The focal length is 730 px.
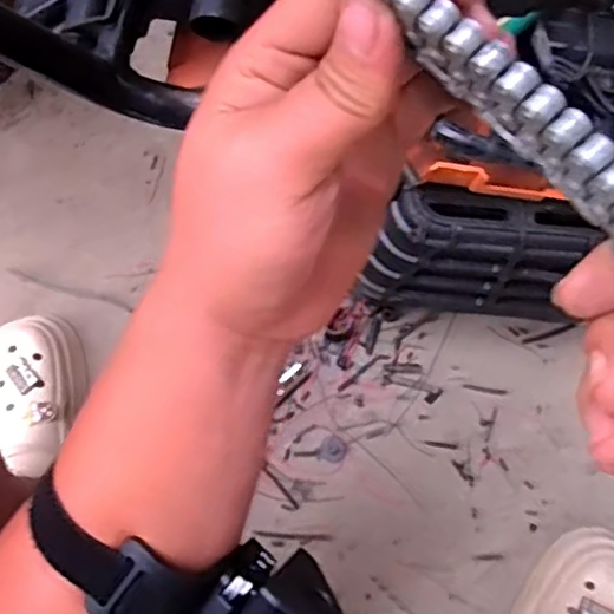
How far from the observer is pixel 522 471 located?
74.9cm

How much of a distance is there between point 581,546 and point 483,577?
0.098 metres

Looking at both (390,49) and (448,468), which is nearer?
(390,49)

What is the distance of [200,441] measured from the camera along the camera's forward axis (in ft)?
0.861

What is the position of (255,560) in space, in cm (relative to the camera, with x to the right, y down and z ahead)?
(-2.2, 10.3, 31.2)

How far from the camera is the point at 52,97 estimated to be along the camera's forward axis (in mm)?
804

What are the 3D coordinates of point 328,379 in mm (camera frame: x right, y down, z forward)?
(21, 72, 759)

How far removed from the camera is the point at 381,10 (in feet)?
0.608

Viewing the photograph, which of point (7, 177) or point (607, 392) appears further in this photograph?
point (7, 177)

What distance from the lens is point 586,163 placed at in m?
0.175

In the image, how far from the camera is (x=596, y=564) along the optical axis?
0.682 meters

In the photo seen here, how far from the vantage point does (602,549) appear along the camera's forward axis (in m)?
0.689

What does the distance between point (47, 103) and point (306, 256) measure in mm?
695

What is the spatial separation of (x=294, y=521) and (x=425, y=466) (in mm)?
140

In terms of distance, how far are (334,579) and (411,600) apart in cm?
7.5

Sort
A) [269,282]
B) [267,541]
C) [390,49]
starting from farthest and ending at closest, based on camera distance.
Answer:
[267,541], [269,282], [390,49]

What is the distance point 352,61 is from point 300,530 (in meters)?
0.616

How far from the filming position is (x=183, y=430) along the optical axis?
260 millimetres

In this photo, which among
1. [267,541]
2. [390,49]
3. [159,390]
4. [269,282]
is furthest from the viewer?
[267,541]

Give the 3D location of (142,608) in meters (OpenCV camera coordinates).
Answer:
(-0.061, 0.109, 0.277)

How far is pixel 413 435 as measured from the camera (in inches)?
29.60

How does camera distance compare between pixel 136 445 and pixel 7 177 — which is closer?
pixel 136 445

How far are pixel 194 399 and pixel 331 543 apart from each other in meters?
0.529
